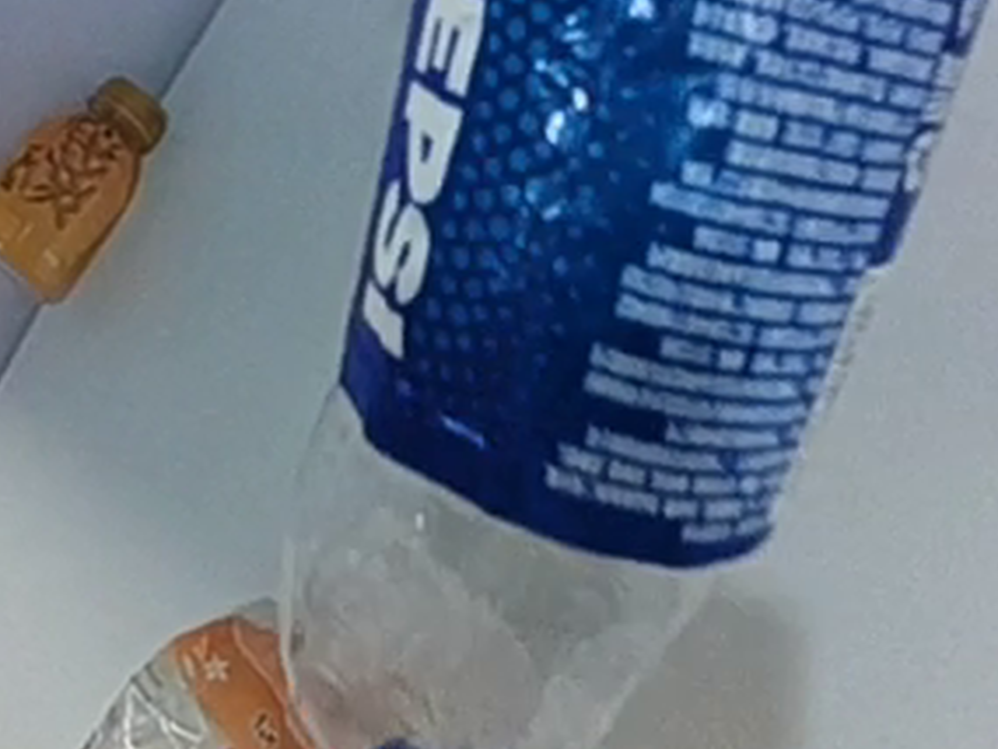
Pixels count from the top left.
Prompt: Was the camera aimed too far right to have the cap at (x=117, y=99) centred?
Response: yes

Prompt: As a diptych made by cutting this image in two, which panel omits the cap at (x=117, y=99), left or right?
Response: right

